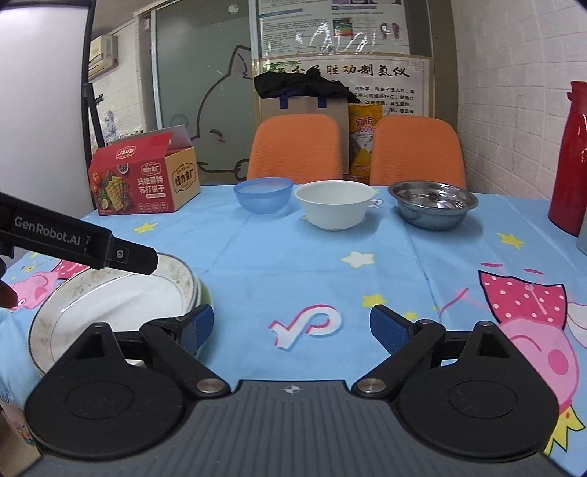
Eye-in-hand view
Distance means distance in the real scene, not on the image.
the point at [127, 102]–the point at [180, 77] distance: 54 centimeters
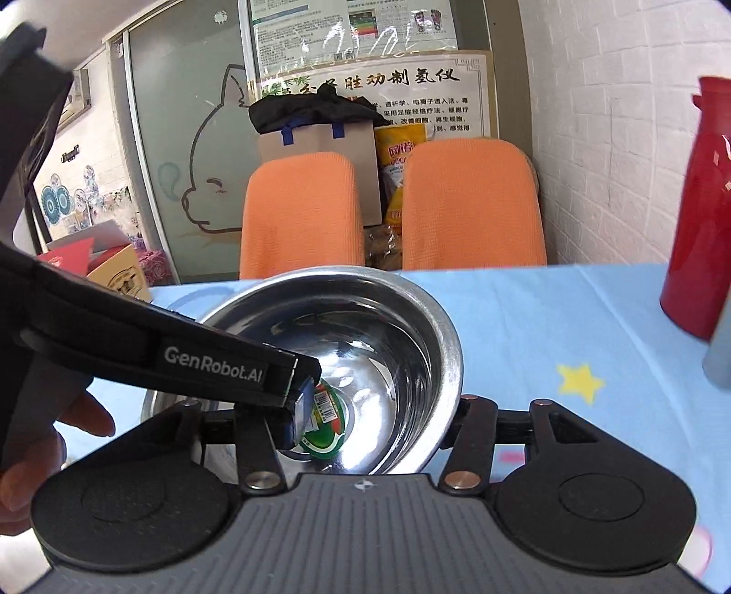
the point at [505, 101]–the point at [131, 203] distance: 194 centimeters
